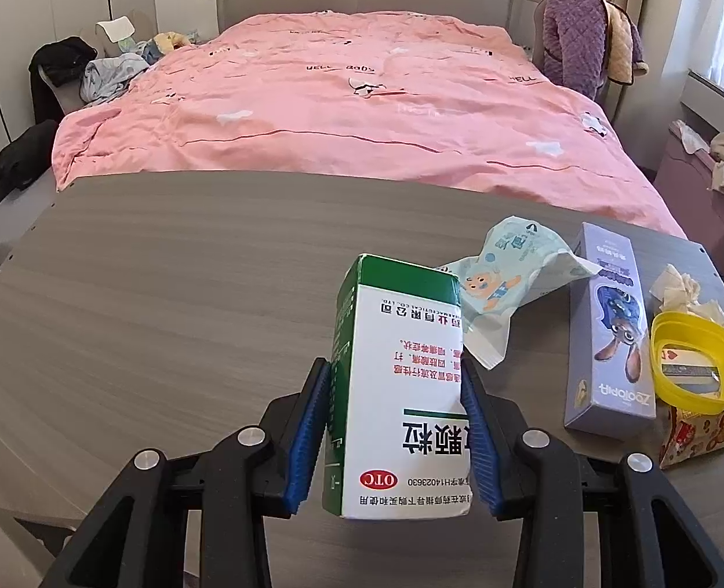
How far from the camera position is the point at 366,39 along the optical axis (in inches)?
48.53

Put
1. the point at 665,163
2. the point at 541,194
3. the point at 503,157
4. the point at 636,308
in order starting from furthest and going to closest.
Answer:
the point at 665,163 > the point at 503,157 > the point at 541,194 > the point at 636,308

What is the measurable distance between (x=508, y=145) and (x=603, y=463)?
604 mm

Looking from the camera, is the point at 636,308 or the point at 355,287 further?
the point at 636,308

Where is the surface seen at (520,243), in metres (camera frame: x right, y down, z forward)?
(0.091, -0.030, 0.191)

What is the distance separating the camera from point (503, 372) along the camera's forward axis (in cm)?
18.3

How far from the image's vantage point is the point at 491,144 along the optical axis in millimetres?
552

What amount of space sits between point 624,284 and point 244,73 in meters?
1.07

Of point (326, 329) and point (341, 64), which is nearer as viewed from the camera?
point (326, 329)

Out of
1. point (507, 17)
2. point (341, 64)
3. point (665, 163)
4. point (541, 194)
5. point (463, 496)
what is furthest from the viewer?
point (507, 17)

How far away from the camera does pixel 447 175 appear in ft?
1.54

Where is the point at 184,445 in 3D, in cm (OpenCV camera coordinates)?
(-9.3, 7.8, 15.6)

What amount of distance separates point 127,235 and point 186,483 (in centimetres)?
27.3

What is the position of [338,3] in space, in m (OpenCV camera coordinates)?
(-0.180, -1.691, 1.568)

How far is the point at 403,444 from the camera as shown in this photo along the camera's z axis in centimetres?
8.8

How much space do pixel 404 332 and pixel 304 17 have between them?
210.3cm

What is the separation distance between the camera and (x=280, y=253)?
24.3 centimetres

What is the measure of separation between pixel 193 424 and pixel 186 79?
115.0 centimetres

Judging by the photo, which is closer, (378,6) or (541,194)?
(541,194)

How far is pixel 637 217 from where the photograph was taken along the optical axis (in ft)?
1.40

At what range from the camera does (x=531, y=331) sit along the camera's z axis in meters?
0.20

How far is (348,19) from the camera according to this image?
1489 mm

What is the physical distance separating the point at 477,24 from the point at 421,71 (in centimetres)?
127.6
